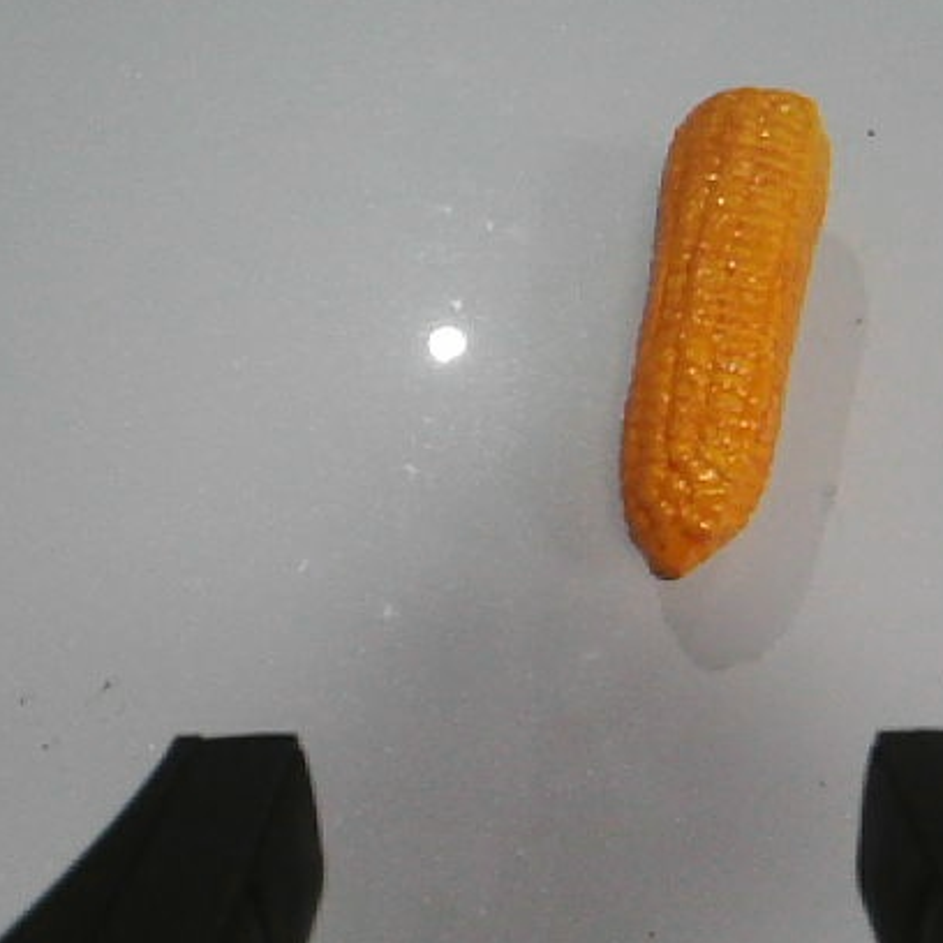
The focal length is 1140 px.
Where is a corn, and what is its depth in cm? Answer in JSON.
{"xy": [745, 181], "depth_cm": 28.8}
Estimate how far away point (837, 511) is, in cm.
29.9
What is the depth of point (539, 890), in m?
0.272
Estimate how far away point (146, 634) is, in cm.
30.9
